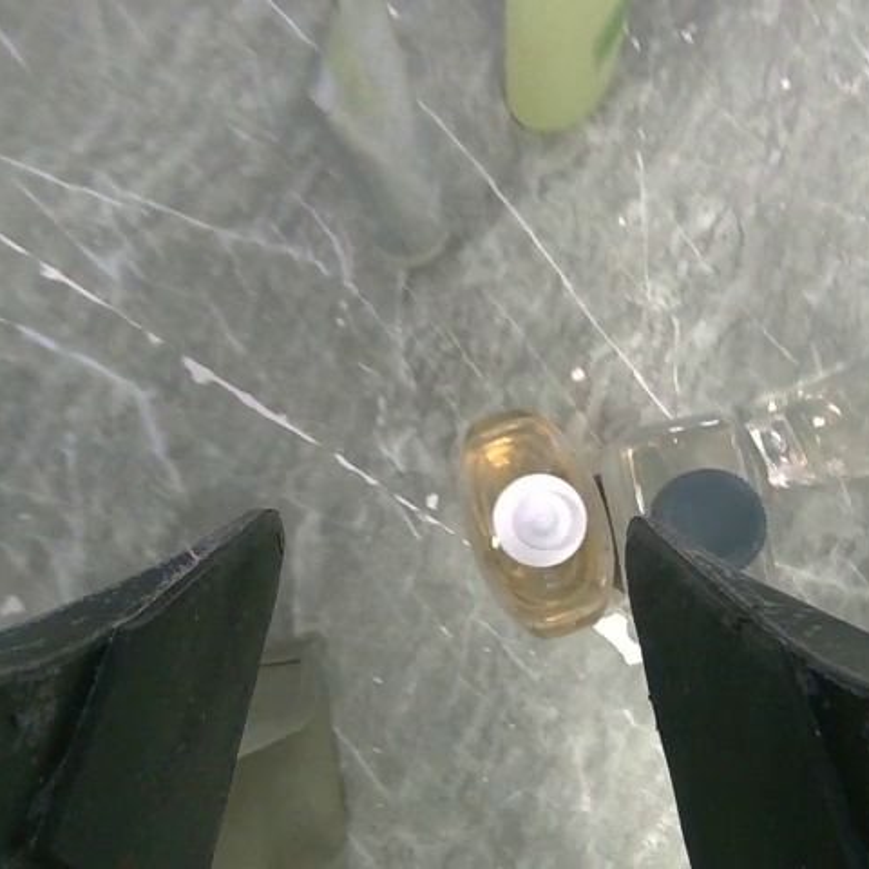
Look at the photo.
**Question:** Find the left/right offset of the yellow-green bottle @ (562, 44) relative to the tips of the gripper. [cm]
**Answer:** 4.8 centimetres to the right

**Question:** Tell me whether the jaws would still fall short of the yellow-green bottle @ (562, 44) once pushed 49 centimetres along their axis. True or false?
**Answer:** false

